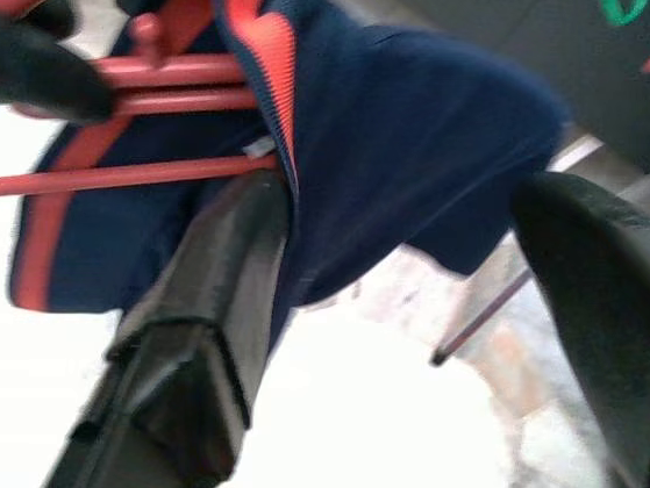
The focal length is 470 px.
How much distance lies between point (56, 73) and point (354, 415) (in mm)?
849

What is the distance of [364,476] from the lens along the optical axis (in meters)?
0.84

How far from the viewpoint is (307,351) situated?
89.4cm

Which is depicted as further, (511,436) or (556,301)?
(511,436)

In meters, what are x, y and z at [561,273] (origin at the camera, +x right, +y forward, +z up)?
(0.044, 0.087, -0.005)

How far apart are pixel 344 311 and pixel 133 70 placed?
2.772 feet

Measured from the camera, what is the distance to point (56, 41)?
12.0cm

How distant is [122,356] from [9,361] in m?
0.81

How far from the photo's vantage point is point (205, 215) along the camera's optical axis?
7.7 centimetres

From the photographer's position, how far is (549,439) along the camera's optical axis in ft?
3.25

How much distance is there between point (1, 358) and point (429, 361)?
0.75m

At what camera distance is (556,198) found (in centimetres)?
8.3

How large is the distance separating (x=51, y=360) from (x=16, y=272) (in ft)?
2.04

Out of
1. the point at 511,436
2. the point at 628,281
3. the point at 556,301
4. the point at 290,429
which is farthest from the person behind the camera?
the point at 511,436

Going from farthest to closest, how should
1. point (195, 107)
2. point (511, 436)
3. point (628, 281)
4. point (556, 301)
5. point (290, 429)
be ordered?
point (511, 436) > point (290, 429) > point (195, 107) > point (556, 301) > point (628, 281)

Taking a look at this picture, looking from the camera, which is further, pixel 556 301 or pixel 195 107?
pixel 195 107

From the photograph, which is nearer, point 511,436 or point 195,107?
point 195,107

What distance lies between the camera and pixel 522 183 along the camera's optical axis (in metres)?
0.10

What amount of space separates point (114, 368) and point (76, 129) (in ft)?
0.36

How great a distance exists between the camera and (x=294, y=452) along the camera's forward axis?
2.697 feet

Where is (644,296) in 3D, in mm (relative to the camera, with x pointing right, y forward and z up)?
(43, 63, -7)

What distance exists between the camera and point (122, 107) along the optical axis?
136 millimetres

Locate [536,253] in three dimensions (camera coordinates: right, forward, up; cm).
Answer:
(4.3, 9.6, -0.2)
